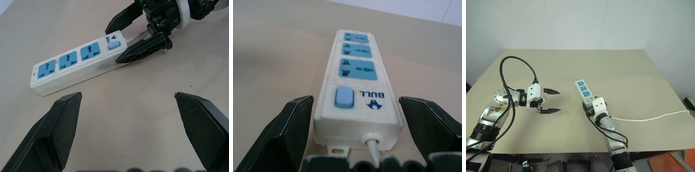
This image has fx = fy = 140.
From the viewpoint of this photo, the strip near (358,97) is 10.2 cm away.
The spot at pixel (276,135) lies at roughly 5.7 cm from the camera.
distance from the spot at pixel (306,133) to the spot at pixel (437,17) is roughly 53.9 cm
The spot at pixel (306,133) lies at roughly 8.7 cm from the camera.
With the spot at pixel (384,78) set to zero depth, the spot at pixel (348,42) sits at 5.3 cm.
